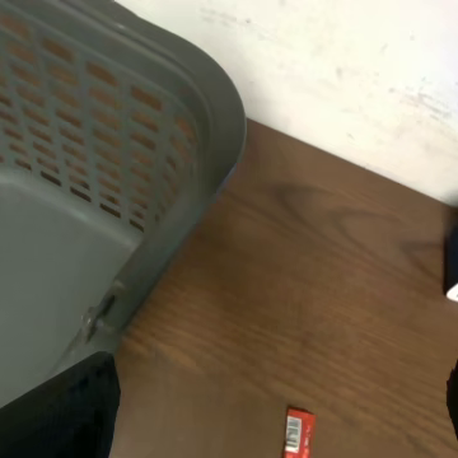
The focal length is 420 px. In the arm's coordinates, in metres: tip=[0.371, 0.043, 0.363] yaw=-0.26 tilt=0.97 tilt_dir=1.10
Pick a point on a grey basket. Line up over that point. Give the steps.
Grey basket: at (57, 120)
Going straight down, the gripper lands at: (172, 427)
Gap right in the image ≈ -0.141 m
Gap up in the image ≈ 0.245 m
Image right, in the arm's axes = (cos(yaw), sin(yaw)) = (cos(-0.26), sin(-0.26)) = (0.966, -0.257)
Image up, in the arm's axes = (-sin(yaw), cos(yaw)) = (0.257, 0.966)
Move = gap right * image right + gap up * image up = -0.141 * (0.966, -0.257) + 0.245 * (0.257, 0.966) = (-0.073, 0.273) m
Target = tip + move = (0.371, 0.043) + (-0.073, 0.273) = (0.298, 0.316) m
Distance to move = sqrt((-0.073)^2 + 0.273^2) = 0.283 m
Lined up before moving (within 0.02 m)? 0.283 >= 0.02, so no
